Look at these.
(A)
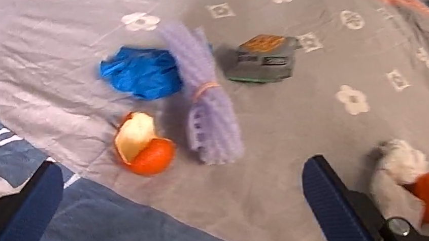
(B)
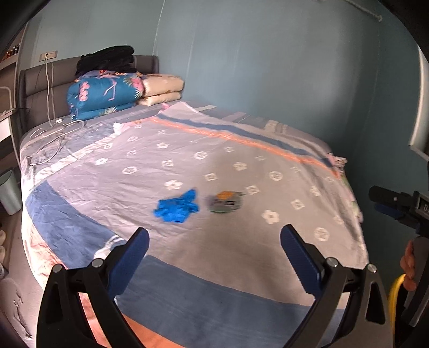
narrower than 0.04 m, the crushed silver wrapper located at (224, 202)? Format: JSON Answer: {"estimate": false}
